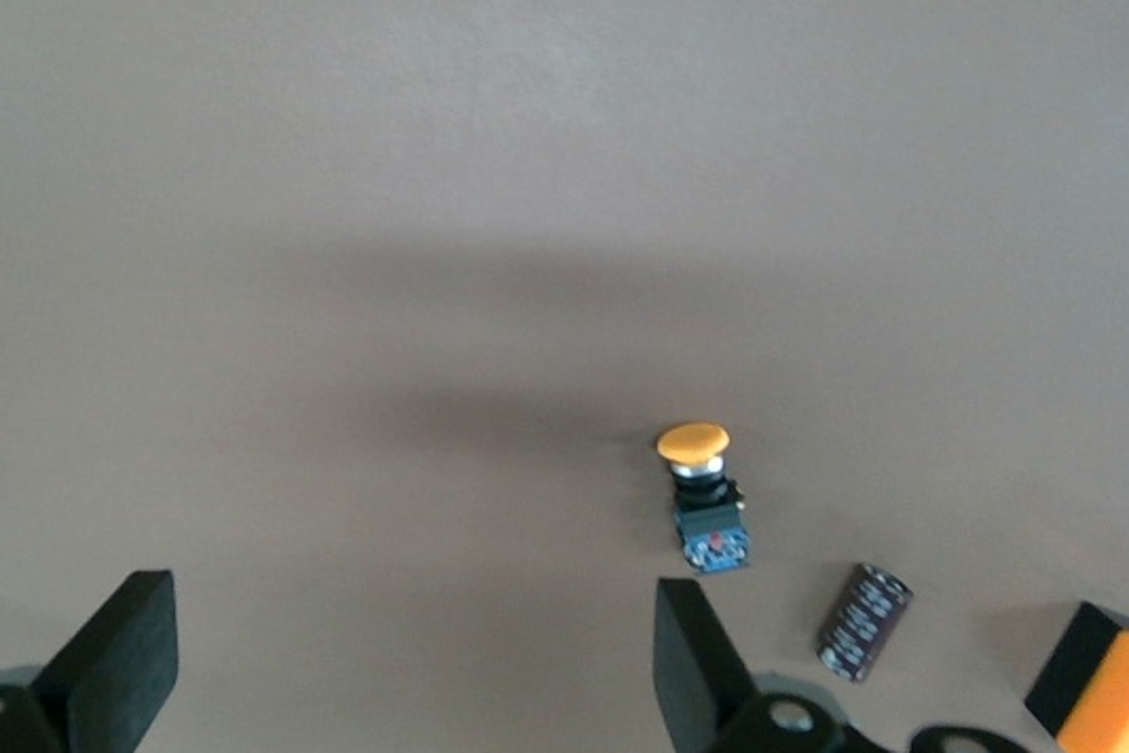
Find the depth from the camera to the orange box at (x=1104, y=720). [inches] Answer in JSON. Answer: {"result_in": 17.3}
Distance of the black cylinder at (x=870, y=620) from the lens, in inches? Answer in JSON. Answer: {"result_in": 18.2}
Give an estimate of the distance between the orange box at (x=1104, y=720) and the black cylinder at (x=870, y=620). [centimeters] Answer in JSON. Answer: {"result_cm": 12.6}
